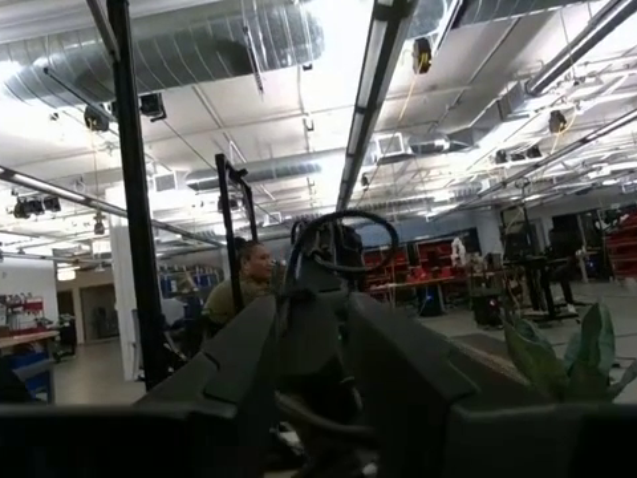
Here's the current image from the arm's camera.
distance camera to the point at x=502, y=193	5.529 m
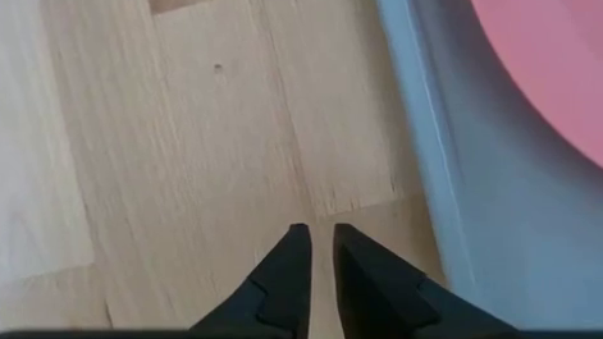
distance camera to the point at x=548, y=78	0.151 m
